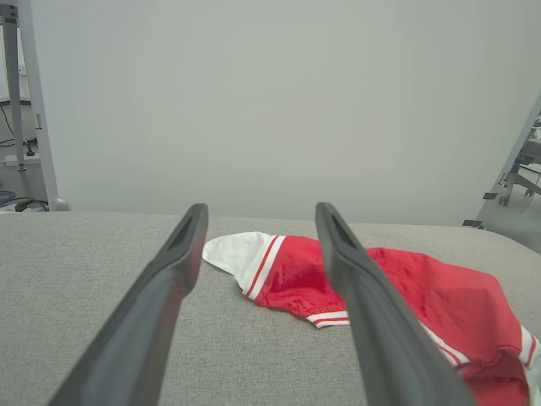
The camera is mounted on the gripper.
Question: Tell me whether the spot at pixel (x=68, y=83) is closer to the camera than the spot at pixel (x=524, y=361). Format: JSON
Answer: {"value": false}

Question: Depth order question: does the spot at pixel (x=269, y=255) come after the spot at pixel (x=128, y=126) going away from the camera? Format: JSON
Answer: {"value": false}

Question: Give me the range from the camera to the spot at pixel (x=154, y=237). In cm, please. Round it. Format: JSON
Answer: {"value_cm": 39}

